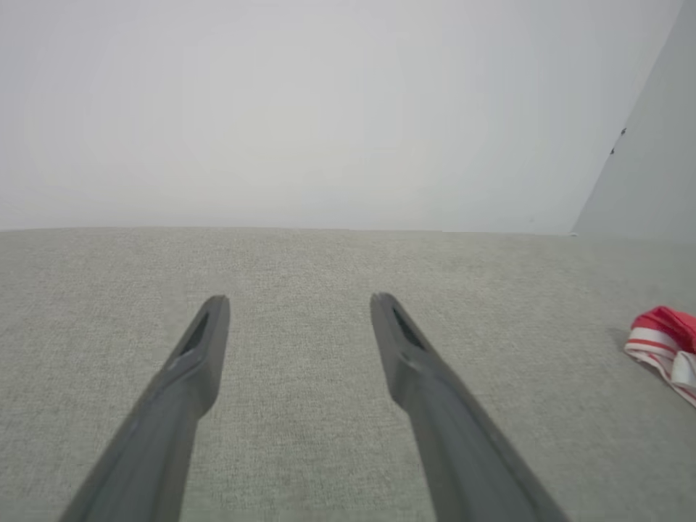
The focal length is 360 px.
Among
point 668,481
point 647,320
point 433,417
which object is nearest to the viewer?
point 433,417

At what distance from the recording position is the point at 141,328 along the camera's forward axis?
0.811ft

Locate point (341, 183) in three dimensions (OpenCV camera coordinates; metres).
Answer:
(-0.011, -0.130, 0.597)

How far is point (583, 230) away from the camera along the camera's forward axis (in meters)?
0.78

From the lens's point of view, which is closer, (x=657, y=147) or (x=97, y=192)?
(x=97, y=192)

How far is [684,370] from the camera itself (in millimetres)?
267

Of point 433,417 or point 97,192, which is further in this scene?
point 97,192

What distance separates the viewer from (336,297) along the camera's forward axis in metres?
0.31

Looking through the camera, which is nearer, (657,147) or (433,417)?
(433,417)

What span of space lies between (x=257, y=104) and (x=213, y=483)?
47.0cm

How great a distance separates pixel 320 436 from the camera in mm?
201

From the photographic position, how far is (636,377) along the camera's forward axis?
278 millimetres

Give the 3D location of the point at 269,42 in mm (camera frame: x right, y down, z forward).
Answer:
(-103, -292, 454)

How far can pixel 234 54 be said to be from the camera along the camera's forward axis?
45.1 centimetres

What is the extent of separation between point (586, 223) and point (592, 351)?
595 mm

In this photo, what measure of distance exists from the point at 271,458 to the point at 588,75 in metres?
0.73

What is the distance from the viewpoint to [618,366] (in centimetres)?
28.5

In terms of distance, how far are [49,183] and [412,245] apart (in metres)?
0.52

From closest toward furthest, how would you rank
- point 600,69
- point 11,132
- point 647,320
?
1. point 647,320
2. point 11,132
3. point 600,69

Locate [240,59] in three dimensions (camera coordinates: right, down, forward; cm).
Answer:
(-14.3, -27.3, 45.7)

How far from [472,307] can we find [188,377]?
11.16 inches

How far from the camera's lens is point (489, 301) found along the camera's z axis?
0.33 meters

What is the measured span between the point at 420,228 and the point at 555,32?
35.9 centimetres
